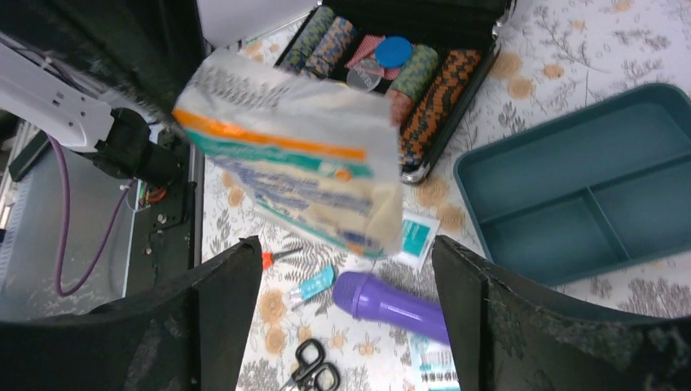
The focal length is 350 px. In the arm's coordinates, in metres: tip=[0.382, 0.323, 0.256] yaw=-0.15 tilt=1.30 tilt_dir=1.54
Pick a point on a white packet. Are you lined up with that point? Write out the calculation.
White packet: at (298, 133)
Where the gripper would land if lowered straight down: (438, 304)
Error right in the image ≈ 0.007 m, ignoring height (the point only appears left of the landing spot because of the viewpoint)
Error up in the image ≈ 0.017 m
Image right, in the arm's axes = (cos(yaw), sin(yaw)) = (cos(-0.15), sin(-0.15)) = (0.989, -0.149)
Image up, in the arm's axes = (-sin(yaw), cos(yaw)) = (0.149, 0.989)
Move = error right · image right + error up · image up = 0.007 · (0.989, -0.149) + 0.017 · (0.149, 0.989) = (0.009, 0.016) m
Goal = tip + move = (0.382, 0.323) + (0.009, 0.016) = (0.391, 0.339) m
Length of the move = √(0.009² + 0.016²) = 0.018 m
Lined up (within 0.02 m)? 0.018 < 0.02, so yes
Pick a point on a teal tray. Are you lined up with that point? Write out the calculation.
Teal tray: at (577, 187)
Where the gripper would land if lowered straight down: (438, 304)
Error right in the image ≈ 0.147 m
Error up in the image ≈ 0.106 m
Image right, in the arm's axes = (cos(yaw), sin(yaw)) = (cos(-0.15), sin(-0.15)) = (0.989, -0.149)
Image up, in the arm's axes = (-sin(yaw), cos(yaw)) = (0.149, 0.989)
Move = error right · image right + error up · image up = 0.147 · (0.989, -0.149) + 0.106 · (0.149, 0.989) = (0.161, 0.083) m
Goal = tip + move = (0.382, 0.323) + (0.161, 0.083) = (0.543, 0.406) m
Length of the move = √(0.161² + 0.083²) = 0.181 m
Lined up (within 0.02 m)? 0.181 ≥ 0.02, so no
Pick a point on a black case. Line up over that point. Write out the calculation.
Black case: at (450, 24)
Where the gripper would land if lowered straight down: (438, 304)
Error right in the image ≈ 0.052 m
Error up in the image ≈ 0.324 m
Image right, in the arm's axes = (cos(yaw), sin(yaw)) = (cos(-0.15), sin(-0.15)) = (0.989, -0.149)
Image up, in the arm's axes = (-sin(yaw), cos(yaw)) = (0.149, 0.989)
Move = error right · image right + error up · image up = 0.052 · (0.989, -0.149) + 0.324 · (0.149, 0.989) = (0.100, 0.313) m
Goal = tip + move = (0.382, 0.323) + (0.100, 0.313) = (0.482, 0.636) m
Length of the move = √(0.100² + 0.313²) = 0.329 m
Lined up already (within 0.02 m)? 0.329 ≥ 0.02, so no
